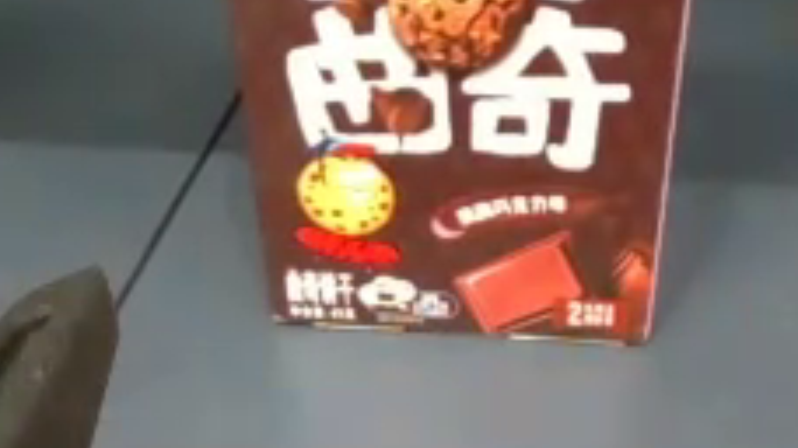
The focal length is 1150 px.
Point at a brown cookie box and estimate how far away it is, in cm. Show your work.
Location: (456, 15)
Opposite edges: (236, 29), (684, 29)
Span in the image = 684 - 236 = 448 px
Real span ≈ 9.6 cm
Depth = focal length * real span / span in the image = 1150 * 9.6 / 448 = 24.6 cm
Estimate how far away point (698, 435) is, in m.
0.255
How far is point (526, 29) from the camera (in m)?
0.236
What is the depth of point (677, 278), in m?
0.301
